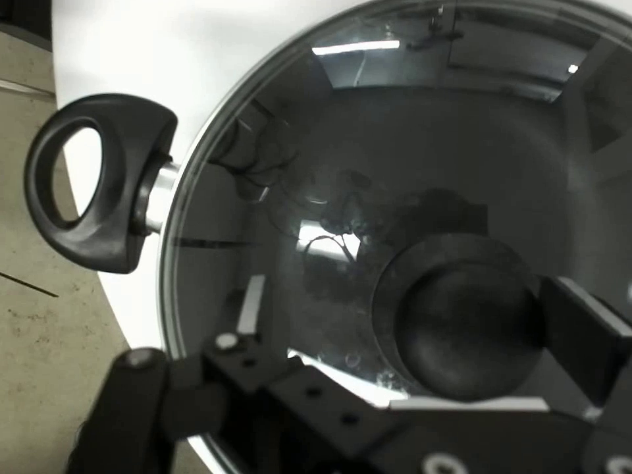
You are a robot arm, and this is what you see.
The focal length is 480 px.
the point at column 26, row 179 camera distance: 20.9 centimeters
sensor-to-point at column 465, row 352 distance: 15.4 centimeters
real distance the point at column 147, row 147 to the point at column 353, row 449: 17.1 centimeters
viewer distance to the point at column 379, row 425: 8.3 centimeters
lens-to-point at column 147, row 147 distance: 21.0 centimeters
